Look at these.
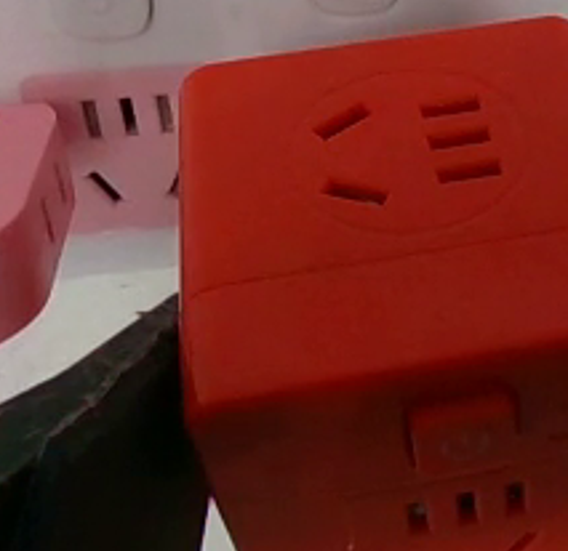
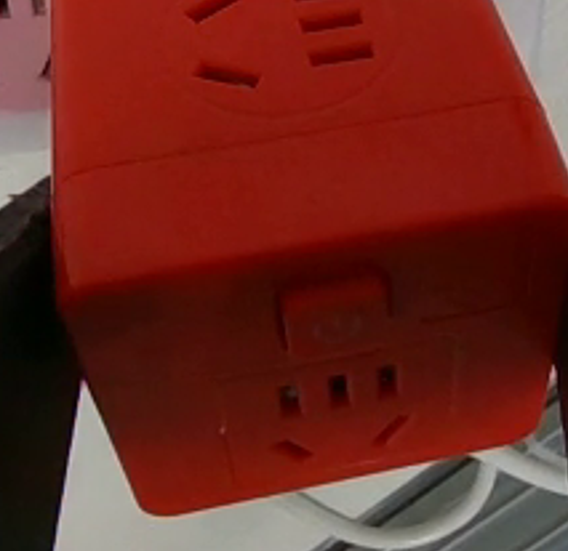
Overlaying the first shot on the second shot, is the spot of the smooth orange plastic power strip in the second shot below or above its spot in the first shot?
Above
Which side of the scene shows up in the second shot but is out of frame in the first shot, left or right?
Right
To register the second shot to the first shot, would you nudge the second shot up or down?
Down
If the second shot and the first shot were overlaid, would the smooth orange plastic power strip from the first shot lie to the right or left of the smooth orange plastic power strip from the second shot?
Right
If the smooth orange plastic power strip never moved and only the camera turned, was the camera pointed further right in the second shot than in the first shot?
Yes
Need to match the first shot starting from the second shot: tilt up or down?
Up
